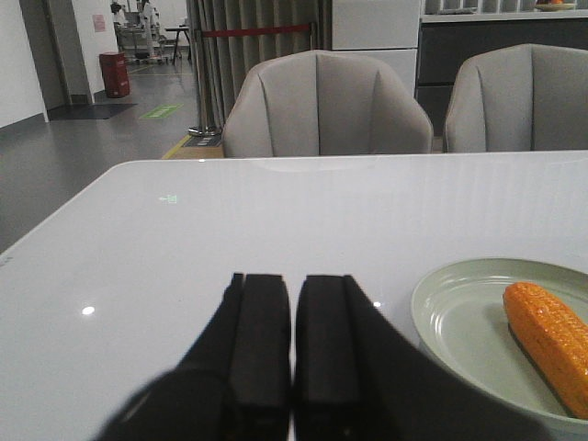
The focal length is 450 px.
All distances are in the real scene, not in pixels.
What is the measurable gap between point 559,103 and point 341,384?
1216 mm

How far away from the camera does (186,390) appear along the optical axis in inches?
2.70

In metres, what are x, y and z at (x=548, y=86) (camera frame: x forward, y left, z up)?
(1.096, -0.613, 0.273)

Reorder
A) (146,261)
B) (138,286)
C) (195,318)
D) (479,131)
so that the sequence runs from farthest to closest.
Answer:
1. (479,131)
2. (146,261)
3. (138,286)
4. (195,318)

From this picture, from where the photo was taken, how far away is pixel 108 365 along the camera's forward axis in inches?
14.45

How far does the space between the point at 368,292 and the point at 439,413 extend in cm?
39.1

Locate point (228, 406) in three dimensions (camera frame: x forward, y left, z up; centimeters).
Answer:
(7.0, 1.0, -3.2)

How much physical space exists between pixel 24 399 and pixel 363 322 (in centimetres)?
35.0

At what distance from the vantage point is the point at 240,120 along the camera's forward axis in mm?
1019

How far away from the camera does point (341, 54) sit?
3.691 ft

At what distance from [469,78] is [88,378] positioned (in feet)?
3.363

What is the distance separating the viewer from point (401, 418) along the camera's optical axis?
62 millimetres

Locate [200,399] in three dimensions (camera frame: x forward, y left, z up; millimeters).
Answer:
(67, 14, -29)

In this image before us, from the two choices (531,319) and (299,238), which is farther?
(299,238)

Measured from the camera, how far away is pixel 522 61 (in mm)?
1112

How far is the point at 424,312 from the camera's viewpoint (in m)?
0.384

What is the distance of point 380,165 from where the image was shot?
2.635 feet

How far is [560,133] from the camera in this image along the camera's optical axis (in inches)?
42.97

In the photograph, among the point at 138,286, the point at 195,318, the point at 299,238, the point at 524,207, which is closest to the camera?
the point at 195,318

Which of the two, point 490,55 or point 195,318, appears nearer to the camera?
point 195,318

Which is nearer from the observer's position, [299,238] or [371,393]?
[371,393]

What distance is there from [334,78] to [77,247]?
0.752m

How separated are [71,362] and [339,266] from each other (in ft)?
0.880
